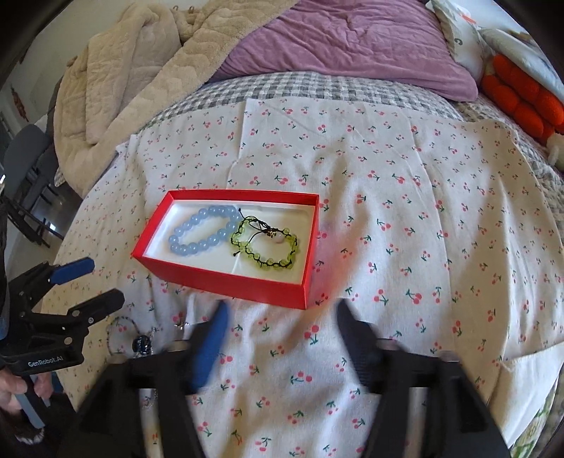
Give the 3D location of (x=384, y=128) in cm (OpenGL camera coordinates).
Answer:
(16.4, 19.3, -28.3)

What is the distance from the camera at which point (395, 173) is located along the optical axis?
244mm

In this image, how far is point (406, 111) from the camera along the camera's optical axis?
0.944 ft

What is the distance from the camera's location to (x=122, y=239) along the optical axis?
27.1cm

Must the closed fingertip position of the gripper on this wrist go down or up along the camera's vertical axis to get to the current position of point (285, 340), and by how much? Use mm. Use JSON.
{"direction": "down", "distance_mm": 46}

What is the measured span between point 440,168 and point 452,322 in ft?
0.71

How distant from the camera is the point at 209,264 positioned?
0.630ft

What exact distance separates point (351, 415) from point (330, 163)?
29.0 centimetres

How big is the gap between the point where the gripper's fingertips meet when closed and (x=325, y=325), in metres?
0.07

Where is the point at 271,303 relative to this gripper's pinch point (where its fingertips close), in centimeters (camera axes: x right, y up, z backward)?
(-1.2, -1.5, -6.9)

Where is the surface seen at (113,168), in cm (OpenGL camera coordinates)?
(-42.4, 19.9, -39.3)

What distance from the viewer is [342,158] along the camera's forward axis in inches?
10.47

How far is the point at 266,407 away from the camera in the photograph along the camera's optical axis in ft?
0.50

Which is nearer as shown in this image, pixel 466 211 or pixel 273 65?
pixel 466 211

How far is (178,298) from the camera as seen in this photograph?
0.712 feet

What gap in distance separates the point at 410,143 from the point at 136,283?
1.456 ft

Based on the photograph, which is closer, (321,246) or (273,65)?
(321,246)

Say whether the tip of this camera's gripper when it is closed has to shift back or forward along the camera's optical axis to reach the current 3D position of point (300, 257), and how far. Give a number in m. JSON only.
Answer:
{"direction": "forward", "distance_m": 0.055}

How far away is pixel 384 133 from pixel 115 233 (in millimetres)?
466

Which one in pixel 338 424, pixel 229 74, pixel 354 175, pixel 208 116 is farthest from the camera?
pixel 229 74

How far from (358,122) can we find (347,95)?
87mm

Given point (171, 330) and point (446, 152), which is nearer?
point (171, 330)

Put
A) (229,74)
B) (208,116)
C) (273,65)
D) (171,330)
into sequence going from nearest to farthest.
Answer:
(171,330), (208,116), (273,65), (229,74)

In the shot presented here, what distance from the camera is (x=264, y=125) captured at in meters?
0.32

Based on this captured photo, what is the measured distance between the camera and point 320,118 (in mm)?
306

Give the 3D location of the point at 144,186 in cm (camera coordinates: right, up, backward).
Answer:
(-23.1, 10.2, -29.8)

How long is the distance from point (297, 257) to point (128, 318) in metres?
0.22
